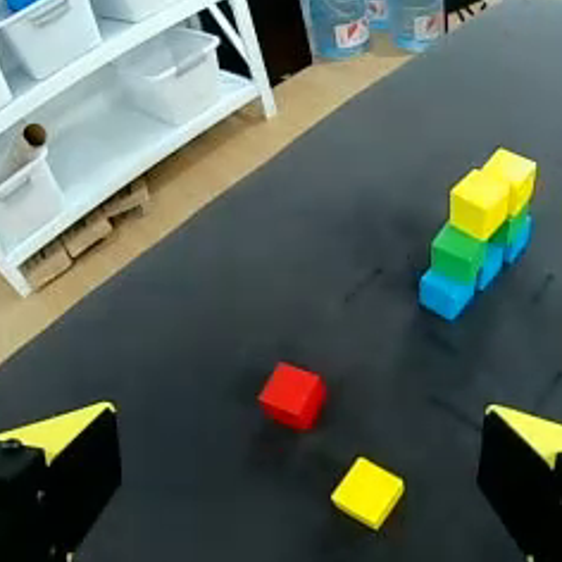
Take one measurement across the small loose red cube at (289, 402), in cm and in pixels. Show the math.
Real size ~ 3.7 cm
Edge pixels: (280, 421), (306, 370)
Apparent size = sqrt((306 - 280)**2 + (421 - 370)**2) = 57 px
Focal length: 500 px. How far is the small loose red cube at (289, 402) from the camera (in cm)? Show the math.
Depth = focal length * real size / apparent size = 500 * 3.7 / 57 = 32.5 cm
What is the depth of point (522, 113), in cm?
50.1
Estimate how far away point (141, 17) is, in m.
1.394
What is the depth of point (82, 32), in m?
1.268
